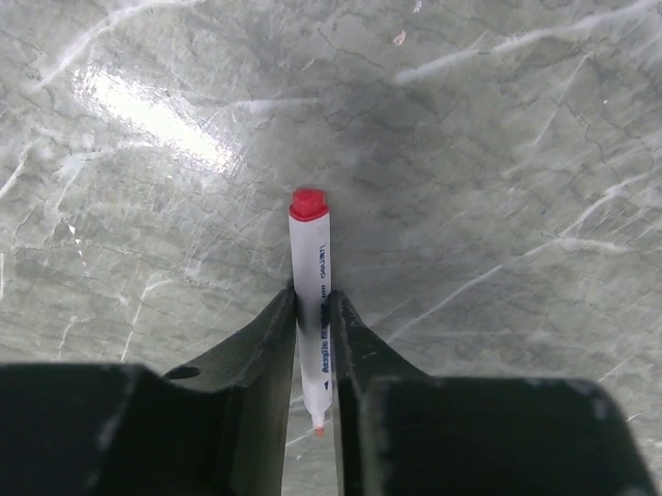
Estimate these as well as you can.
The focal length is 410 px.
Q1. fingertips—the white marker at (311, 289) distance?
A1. 1.0cm

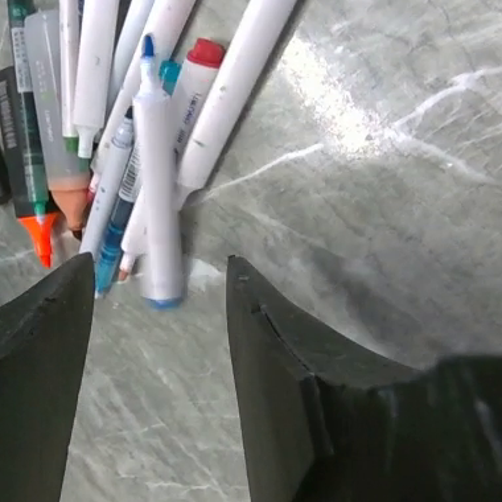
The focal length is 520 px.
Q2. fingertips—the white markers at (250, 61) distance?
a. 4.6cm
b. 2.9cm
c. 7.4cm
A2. c

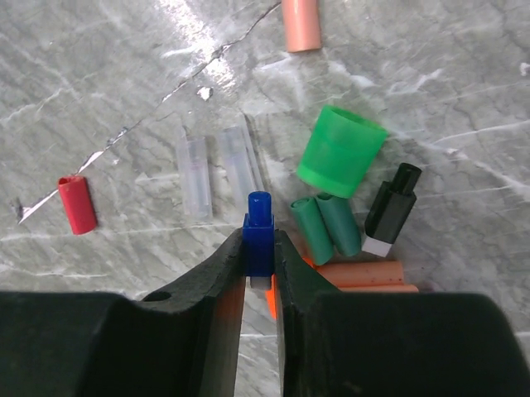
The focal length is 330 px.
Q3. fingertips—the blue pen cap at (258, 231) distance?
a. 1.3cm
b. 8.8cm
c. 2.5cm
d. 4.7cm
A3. c

